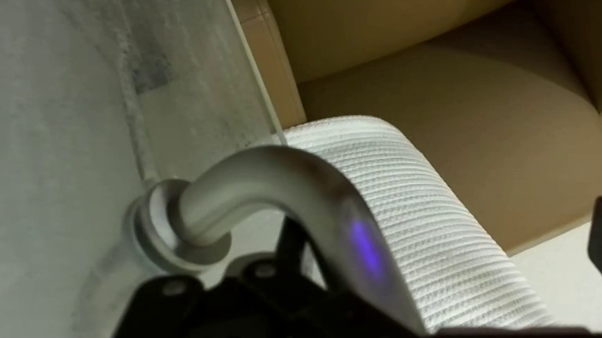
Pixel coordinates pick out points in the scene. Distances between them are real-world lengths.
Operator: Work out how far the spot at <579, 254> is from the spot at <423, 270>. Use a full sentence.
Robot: The spot at <579, 254> and the spot at <423, 270> sit about 27.3 in from each other.
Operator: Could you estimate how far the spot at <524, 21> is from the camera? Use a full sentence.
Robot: Looking through the camera, the spot at <524, 21> is about 38.4 in away.
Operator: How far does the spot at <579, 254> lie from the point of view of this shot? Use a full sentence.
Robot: The z-distance from the camera to the spot at <579, 254> is 39.7 in.
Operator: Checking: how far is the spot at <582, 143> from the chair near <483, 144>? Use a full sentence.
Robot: The straight-line distance between the spot at <582, 143> and the chair near <483, 144> is 7.6 in.
